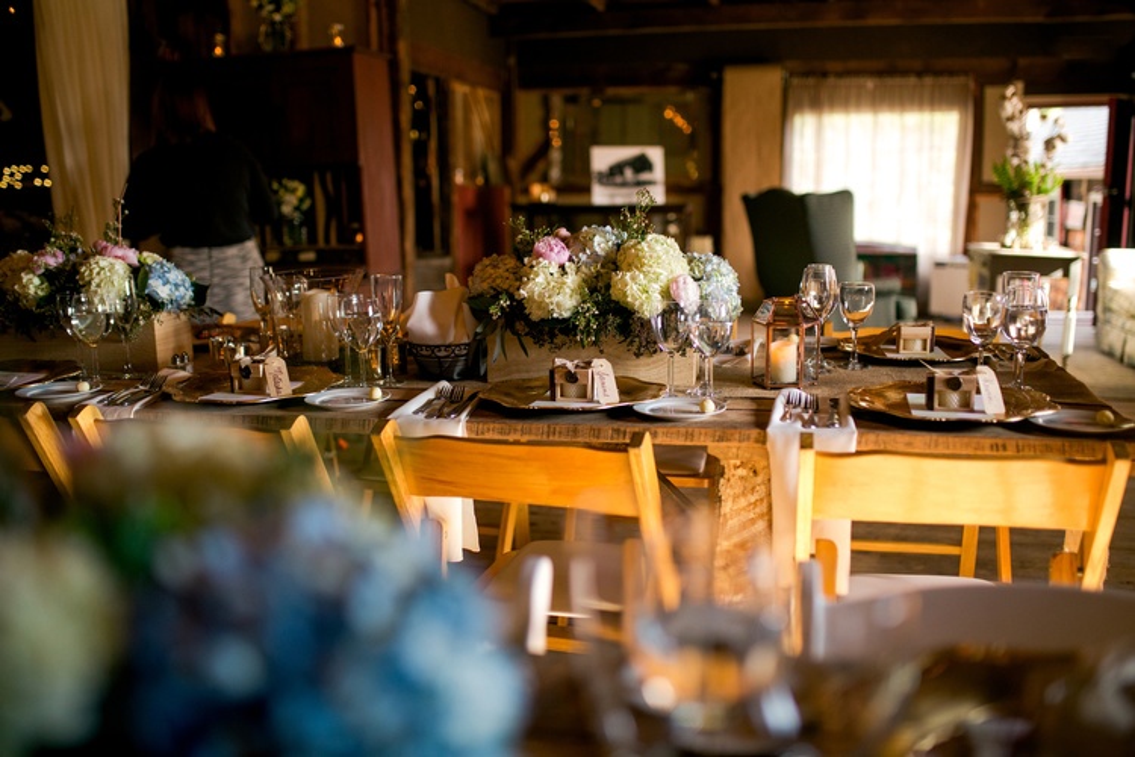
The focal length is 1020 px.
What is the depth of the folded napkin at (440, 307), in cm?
253.1
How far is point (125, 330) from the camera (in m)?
2.53
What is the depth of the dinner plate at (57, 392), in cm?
244.3
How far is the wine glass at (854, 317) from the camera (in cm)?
251.8
